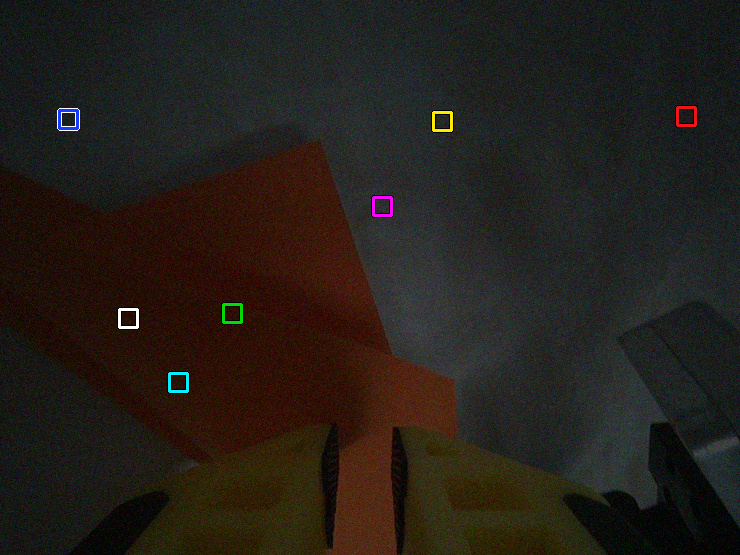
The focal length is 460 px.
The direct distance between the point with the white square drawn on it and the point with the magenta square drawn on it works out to 7 centimeters.
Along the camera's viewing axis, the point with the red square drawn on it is 30 centimeters out.
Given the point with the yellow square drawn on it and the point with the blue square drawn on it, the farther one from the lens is the point with the yellow square drawn on it.
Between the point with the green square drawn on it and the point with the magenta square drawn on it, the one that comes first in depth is the point with the green square drawn on it.
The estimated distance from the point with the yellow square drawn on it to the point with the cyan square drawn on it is 11 centimeters.
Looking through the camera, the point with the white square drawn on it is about 8 centimeters away.
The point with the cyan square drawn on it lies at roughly 9 centimeters from the camera.
